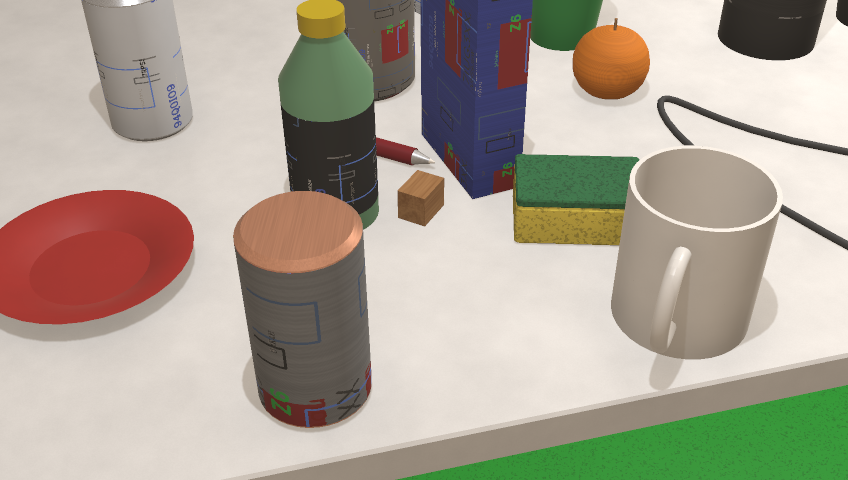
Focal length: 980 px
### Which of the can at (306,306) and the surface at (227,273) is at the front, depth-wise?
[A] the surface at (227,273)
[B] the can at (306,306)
[B]

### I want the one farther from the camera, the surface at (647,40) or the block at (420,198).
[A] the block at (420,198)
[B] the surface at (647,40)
[B]

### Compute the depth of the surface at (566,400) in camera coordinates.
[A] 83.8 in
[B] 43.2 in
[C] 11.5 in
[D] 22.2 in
[D]

